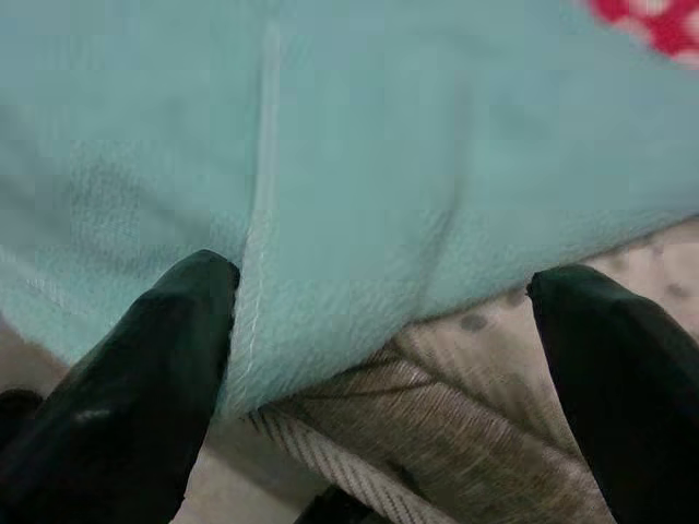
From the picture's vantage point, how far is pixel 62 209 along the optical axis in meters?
0.11

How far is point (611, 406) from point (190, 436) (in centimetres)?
6.7

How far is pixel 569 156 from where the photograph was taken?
14.3 cm

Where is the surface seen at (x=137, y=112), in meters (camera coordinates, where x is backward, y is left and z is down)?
(-0.118, 0.057, -0.039)

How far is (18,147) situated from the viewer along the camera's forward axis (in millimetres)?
111

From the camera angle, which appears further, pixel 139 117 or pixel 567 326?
pixel 139 117

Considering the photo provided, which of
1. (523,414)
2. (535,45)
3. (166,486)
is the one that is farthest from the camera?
(535,45)

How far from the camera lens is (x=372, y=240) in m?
0.10

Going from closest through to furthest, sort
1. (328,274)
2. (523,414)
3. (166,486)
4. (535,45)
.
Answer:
1. (166,486)
2. (328,274)
3. (523,414)
4. (535,45)

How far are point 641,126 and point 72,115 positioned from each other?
0.18 m

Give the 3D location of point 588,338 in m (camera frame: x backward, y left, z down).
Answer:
(-0.077, -0.042, 0.014)

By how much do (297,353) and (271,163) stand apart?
0.166 feet

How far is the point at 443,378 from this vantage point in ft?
0.38

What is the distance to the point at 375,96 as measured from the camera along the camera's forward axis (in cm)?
13.5

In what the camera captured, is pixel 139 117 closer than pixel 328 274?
No

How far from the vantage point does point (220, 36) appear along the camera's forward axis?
14.0 centimetres

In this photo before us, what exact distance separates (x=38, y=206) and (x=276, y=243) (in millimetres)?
64

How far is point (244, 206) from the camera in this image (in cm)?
10.8

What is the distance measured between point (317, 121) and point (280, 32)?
1.72 inches

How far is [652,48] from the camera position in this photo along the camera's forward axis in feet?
0.59

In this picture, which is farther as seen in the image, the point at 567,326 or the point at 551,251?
the point at 551,251

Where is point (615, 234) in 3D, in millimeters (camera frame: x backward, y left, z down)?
(-136, -82, -7)

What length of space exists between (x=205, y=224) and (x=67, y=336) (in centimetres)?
4.4
